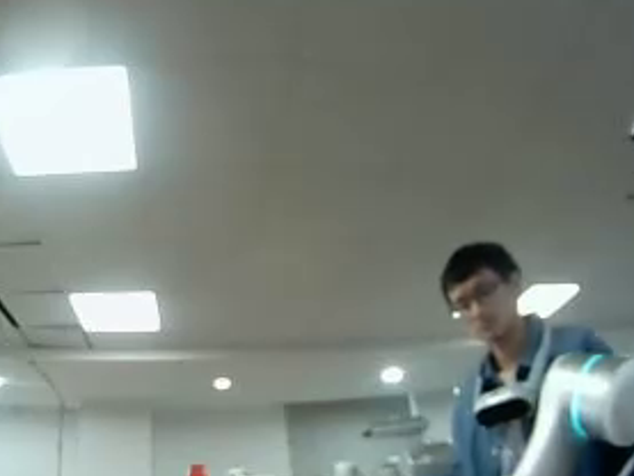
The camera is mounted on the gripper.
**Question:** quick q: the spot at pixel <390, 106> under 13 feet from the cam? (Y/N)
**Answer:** Y

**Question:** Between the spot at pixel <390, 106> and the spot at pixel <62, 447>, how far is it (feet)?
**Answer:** 15.9

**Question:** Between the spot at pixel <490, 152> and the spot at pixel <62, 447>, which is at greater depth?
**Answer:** spot at pixel <62, 447>

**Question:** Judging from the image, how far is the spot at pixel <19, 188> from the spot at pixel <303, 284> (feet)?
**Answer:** 6.4

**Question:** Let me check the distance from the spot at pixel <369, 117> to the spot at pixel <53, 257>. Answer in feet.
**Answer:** 6.4

